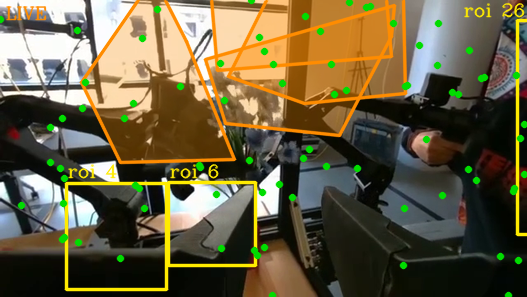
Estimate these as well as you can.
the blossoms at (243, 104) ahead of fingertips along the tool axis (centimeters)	24
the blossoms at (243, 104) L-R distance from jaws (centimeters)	left: 4
